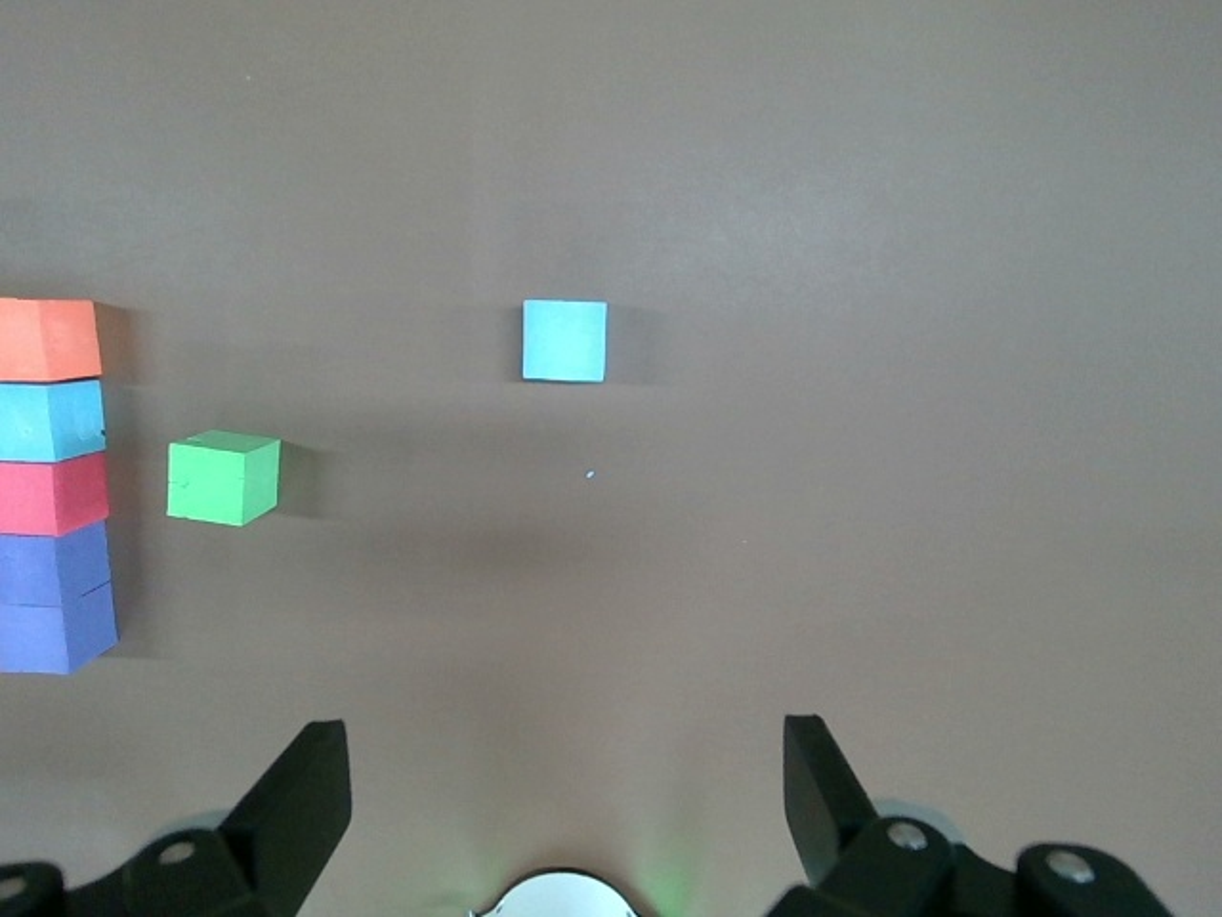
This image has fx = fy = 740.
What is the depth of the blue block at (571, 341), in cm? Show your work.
Actual size ≈ 6.1 cm
Endpoints: (524, 341), (606, 341)
Apparent size = 606 - 524 = 82 px
Depth = focal length × actual size / apparent size = 740 × 6.1 / 82 = 55.0 cm
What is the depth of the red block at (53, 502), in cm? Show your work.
Actual size ≈ 5.8 cm
Endpoints: (49, 465), (57, 536)
Apparent size = √((57 - 49)² + (536 - 465)²) = 71 px
Depth = focal length × actual size / apparent size = 740 × 5.8 / 71 = 60.5 cm
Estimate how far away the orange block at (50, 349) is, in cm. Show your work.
Actual size ≈ 6.1 cm
Endpoints: (50, 300), (50, 381)
Apparent size = 381 - 300 = 81 px
Depth = focal length × actual size / apparent size = 740 × 6.1 / 81 = 55.7 cm
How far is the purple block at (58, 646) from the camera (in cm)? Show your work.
Actual size ≈ 5.9 cm
Endpoints: (51, 606), (64, 673)
Apparent size = √((64 - 51)² + (673 - 606)²) = 68 px
Depth = focal length × actual size / apparent size = 740 × 5.9 / 68 = 64.2 cm
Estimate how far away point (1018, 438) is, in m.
0.619
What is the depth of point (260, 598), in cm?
65.9
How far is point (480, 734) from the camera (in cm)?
68.2
